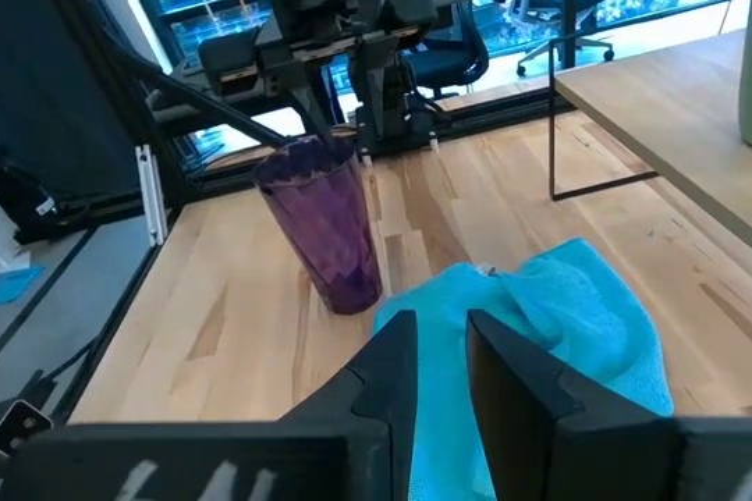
Input: What left-right shift would put the TCP in line with the light blue cloth near [567, 304] in centimeters? Answer in JSON. Use signs: + is right.
Output: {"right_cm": 11.5}
Input: how far forward must the claw go to be level with the light blue cloth near [567, 304]
Give it in centimeters. Answer in JSON.
Output: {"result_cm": 21.6}
